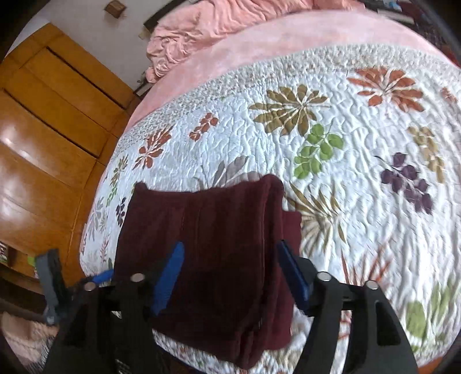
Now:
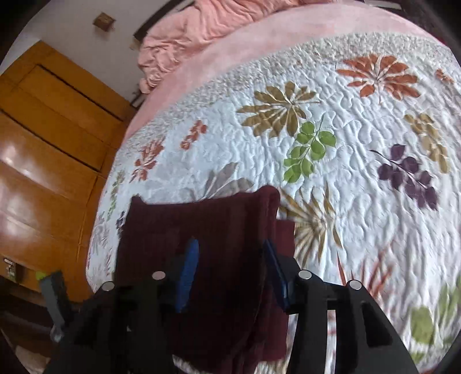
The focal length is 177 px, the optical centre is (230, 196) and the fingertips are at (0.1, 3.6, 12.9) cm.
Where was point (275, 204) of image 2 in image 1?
[279, 193]
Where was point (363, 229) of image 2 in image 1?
[364, 226]
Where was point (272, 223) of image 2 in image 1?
[278, 213]
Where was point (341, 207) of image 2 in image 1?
[346, 205]
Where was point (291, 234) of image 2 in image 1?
[298, 225]
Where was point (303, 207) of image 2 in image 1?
[311, 202]
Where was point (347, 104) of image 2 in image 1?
[356, 111]
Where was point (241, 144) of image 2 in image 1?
[252, 139]
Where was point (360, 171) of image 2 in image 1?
[364, 173]
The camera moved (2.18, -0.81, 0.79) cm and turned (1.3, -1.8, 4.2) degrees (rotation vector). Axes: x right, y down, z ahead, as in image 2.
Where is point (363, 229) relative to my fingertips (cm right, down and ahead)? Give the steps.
In image 1: (364, 226)
Lens distortion: too large to triangulate
Depth by eye ≈ 13.9 cm
Right of the camera ≈ 13.4 cm
Down from the camera ≈ 3.3 cm
Offset = (right, down, depth) − fingertips = (13.4, 3.3, 13.9) − (0.1, 3.6, 12.9) = (13.3, -0.3, 1.0) cm
Would closing now pinch that exact spot? no
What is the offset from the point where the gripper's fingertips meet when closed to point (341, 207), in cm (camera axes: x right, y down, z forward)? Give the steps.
In image 1: (346, 205)
Lens distortion: too large to triangulate
Depth by eye ≈ 16.1 cm
Right of the camera ≈ 11.9 cm
Down from the camera ≈ 1.2 cm
Offset = (right, down, depth) − fingertips = (11.9, 1.2, 16.1) − (0.1, 3.6, 12.9) = (11.8, -2.4, 3.2) cm
Would closing now pinch that exact spot? no
